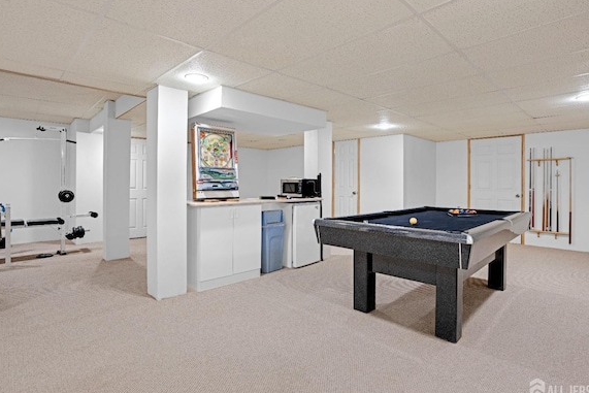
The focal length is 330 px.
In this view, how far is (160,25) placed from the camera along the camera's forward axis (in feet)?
6.98

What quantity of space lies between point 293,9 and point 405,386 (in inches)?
90.6

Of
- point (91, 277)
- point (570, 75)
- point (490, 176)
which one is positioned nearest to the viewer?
point (570, 75)

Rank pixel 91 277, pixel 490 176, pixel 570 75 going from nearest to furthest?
pixel 570 75, pixel 91 277, pixel 490 176

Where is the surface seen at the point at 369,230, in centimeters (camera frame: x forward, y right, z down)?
(268, 62, 28)

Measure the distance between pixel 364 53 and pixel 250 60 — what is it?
0.94m

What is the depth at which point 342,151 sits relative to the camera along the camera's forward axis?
7877mm

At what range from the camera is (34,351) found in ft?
7.85

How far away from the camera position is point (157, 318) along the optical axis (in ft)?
9.68

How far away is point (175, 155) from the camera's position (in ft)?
11.6

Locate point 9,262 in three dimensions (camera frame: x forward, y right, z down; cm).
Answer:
(483, -399, 92)

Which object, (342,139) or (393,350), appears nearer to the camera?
(393,350)

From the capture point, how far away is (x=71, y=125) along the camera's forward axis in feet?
21.4

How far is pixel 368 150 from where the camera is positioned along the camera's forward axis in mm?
7278

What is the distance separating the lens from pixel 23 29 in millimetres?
2237

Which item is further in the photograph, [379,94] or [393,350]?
[379,94]

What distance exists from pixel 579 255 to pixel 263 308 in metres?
5.48

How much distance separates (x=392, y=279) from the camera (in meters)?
4.06

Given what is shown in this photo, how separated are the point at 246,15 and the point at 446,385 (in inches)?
98.9

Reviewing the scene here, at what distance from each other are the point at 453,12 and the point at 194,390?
8.76 feet

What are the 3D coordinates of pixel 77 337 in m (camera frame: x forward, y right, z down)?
(2.58, -1.63, 1.07)

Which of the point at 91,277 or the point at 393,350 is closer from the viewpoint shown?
the point at 393,350

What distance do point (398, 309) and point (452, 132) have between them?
14.5ft
